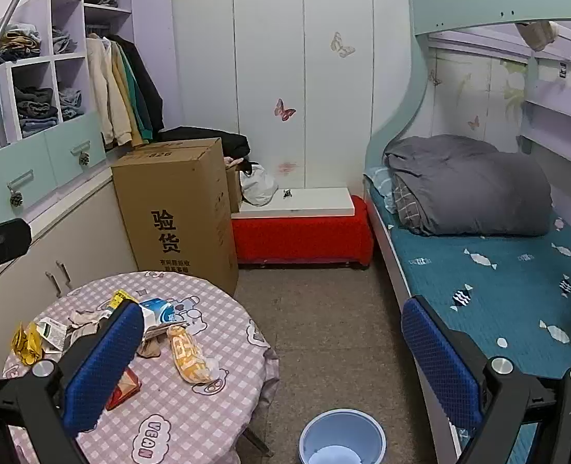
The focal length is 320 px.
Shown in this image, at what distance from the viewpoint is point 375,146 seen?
6.011ft

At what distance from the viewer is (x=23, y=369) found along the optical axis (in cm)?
44.8

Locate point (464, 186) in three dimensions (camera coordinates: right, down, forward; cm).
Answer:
(81.0, -19.2, 127.7)

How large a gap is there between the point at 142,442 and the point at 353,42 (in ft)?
6.291

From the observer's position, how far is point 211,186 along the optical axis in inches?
52.92

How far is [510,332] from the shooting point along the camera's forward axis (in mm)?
824

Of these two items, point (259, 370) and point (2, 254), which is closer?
point (2, 254)

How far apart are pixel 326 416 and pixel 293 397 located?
13.99 inches

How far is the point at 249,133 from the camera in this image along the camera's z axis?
1.856m

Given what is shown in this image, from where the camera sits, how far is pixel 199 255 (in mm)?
1443

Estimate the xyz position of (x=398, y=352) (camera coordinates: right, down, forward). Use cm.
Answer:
(51.6, 55.5, 132.8)

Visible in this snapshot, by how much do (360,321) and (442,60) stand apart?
1562 millimetres

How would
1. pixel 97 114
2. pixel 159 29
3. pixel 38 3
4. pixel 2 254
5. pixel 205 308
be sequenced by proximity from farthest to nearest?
1. pixel 159 29
2. pixel 97 114
3. pixel 38 3
4. pixel 205 308
5. pixel 2 254

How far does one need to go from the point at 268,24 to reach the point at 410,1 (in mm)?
851

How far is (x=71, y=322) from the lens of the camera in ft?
1.932

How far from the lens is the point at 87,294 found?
2.224 feet

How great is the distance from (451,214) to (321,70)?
1.055m

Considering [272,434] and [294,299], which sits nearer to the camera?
[272,434]

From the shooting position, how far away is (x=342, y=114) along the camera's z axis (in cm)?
177.0

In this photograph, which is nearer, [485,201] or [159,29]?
[485,201]

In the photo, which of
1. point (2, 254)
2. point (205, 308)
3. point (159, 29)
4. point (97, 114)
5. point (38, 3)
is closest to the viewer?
point (2, 254)

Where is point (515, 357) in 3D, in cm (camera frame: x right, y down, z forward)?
(70.1, 39.5, 73.2)

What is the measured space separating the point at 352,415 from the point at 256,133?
62.01 inches
